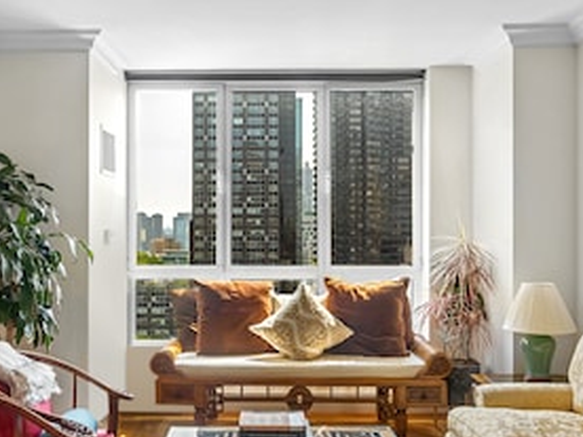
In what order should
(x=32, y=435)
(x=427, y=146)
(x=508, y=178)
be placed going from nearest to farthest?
(x=32, y=435) < (x=508, y=178) < (x=427, y=146)

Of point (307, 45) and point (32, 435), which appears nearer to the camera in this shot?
point (32, 435)

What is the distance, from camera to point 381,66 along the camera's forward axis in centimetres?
613

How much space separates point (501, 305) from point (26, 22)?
3.46 meters

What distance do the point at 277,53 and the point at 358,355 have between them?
2.15 metres

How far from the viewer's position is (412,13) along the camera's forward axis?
4.67 meters

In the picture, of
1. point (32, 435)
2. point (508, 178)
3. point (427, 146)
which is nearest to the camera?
point (32, 435)

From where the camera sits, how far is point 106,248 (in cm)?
564

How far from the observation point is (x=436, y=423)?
5.57 m

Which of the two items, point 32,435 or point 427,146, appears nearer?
point 32,435

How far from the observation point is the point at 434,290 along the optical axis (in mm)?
5932

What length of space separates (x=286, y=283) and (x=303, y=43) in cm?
194

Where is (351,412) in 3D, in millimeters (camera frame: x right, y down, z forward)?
(433, 1411, 5936)

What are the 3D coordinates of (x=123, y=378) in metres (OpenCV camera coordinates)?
(-1.25, 1.19, 6.00)

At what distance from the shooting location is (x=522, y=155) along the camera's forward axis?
5.04 m

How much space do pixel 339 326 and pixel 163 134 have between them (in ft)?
6.81

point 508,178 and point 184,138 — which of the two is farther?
point 184,138

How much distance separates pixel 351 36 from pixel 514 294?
1.90 meters

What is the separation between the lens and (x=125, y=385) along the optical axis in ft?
19.9

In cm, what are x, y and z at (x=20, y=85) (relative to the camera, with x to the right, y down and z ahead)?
(-172, -84, 509)

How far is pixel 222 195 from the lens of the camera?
6.34m

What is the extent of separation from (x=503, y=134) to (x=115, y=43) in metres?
2.58

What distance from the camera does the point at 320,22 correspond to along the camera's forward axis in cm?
484
